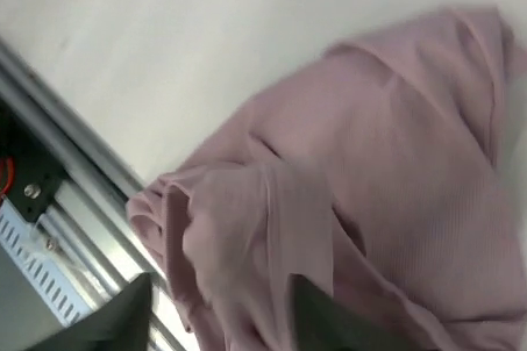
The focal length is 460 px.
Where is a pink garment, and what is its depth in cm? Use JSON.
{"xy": [350, 179], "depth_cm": 27.1}
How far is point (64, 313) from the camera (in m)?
0.433
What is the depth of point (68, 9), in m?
0.418
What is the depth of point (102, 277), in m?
0.408
